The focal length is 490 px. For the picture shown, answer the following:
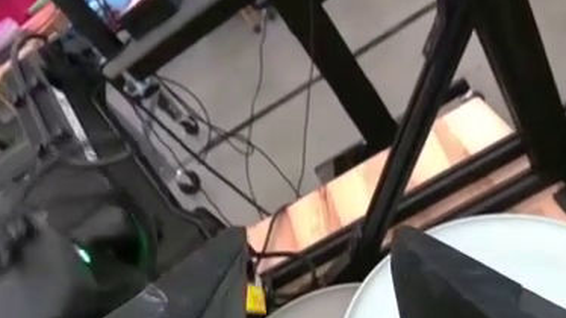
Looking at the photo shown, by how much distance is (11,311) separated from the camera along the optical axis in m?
0.26

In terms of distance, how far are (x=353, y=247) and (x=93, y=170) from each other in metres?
0.27

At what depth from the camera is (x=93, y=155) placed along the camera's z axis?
390 mm

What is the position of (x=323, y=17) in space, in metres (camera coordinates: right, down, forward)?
(0.079, -0.279, 0.970)

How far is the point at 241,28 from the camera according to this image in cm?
383.5

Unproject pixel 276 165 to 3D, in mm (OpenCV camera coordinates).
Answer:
(-31, 32, 2234)

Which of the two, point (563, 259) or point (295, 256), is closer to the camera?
point (563, 259)

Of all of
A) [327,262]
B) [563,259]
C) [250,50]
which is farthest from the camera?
[250,50]

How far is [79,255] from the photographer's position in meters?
0.27

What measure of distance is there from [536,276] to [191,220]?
0.33 meters

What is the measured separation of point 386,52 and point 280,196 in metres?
0.90

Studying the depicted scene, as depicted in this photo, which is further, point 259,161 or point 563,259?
point 259,161

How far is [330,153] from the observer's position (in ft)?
6.78

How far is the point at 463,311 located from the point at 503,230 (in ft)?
1.44

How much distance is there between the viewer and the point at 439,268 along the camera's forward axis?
8.3 cm

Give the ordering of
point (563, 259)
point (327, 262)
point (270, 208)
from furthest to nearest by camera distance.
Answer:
point (270, 208)
point (327, 262)
point (563, 259)

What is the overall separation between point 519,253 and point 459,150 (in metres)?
0.16

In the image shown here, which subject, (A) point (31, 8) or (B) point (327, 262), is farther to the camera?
(A) point (31, 8)

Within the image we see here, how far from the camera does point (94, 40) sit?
97.1 cm

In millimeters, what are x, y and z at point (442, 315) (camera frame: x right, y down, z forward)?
(26, 26, 81)

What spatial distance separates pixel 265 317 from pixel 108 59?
0.67 meters

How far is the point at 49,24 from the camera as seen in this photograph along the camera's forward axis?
2.08m

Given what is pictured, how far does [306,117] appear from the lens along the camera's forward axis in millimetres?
2372
